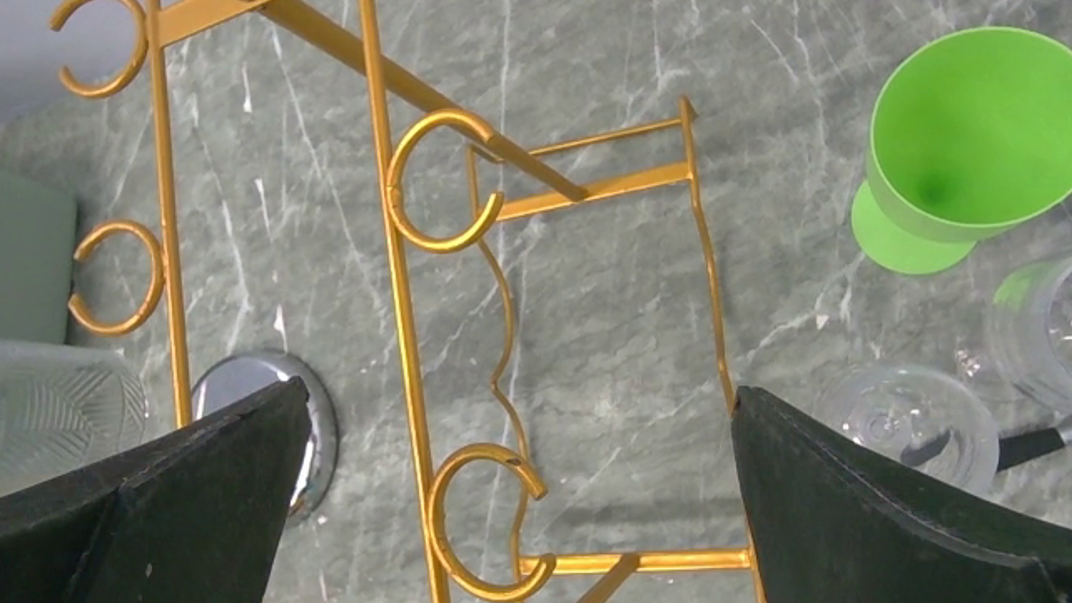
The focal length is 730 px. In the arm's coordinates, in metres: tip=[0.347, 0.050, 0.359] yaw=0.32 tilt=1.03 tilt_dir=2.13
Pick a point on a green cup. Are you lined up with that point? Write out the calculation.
Green cup: pixel (992, 129)
Spot straight below the gripper: (732, 394)
Error right in the image ≈ 0.137 m
Error up in the image ≈ 0.123 m
Image right, in the arm's axes = (cos(yaw), sin(yaw)) = (cos(0.32), sin(0.32)) = (0.949, 0.315)
Image up, in the arm's axes = (-sin(yaw), cos(yaw)) = (-0.315, 0.949)
Move = error right × image right + error up × image up = 0.137 × (0.949, 0.315) + 0.123 × (-0.315, 0.949) = (0.091, 0.160) m
Goal = tip + move = (0.347, 0.050) + (0.091, 0.160) = (0.438, 0.210) m
Distance to move = √(0.091² + 0.160²) = 0.184 m
Lined up (within 0.02 m)? 0.184 ≥ 0.02, so no
